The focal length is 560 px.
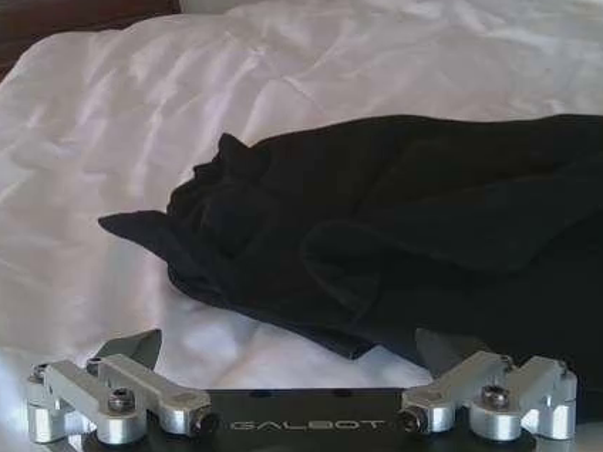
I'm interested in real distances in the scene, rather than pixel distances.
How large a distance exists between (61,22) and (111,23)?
0.251 metres

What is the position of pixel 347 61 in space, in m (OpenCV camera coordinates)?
(0.070, -0.253, 0.863)

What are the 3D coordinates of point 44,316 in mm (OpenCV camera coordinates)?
(-174, 61, 368)

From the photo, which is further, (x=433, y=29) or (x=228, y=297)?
(x=433, y=29)

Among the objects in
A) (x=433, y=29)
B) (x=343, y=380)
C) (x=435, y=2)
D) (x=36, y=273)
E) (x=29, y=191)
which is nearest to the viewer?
(x=343, y=380)

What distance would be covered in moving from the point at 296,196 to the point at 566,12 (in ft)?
2.525

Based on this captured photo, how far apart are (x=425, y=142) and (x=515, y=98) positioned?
24.1 cm

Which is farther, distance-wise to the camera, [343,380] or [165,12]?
[165,12]

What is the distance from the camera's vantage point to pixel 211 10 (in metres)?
3.478

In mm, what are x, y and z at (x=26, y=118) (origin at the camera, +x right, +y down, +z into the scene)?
(-399, -156, 782)

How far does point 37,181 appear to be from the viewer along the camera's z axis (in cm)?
56.5

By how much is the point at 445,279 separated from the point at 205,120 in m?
0.440

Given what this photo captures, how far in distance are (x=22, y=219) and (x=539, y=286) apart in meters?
0.415

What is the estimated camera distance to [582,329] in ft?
1.074

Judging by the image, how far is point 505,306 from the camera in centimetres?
34.2

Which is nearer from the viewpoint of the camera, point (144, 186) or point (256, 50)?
point (144, 186)

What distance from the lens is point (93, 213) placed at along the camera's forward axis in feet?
1.702

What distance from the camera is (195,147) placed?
0.644m

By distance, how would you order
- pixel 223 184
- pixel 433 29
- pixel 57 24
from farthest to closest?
pixel 57 24 → pixel 433 29 → pixel 223 184

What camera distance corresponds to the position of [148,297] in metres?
0.392

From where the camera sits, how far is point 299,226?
1.371 ft

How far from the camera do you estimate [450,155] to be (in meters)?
0.476

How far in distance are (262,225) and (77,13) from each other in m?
2.848
